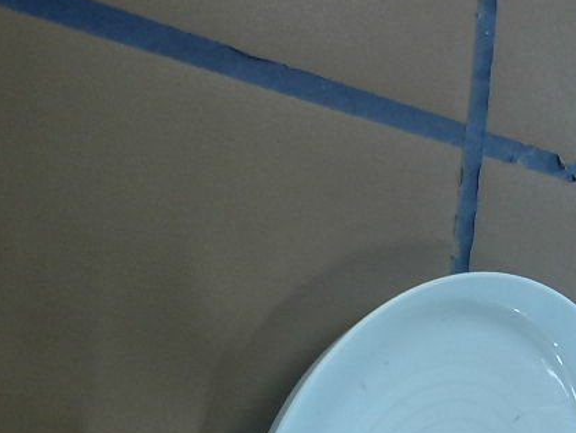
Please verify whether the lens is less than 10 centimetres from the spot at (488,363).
No
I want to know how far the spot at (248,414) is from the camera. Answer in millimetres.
204
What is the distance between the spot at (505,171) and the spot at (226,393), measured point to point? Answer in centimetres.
14.5
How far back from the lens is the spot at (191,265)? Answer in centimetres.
19.9
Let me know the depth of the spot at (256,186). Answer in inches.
8.3
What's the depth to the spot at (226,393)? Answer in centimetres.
20.1
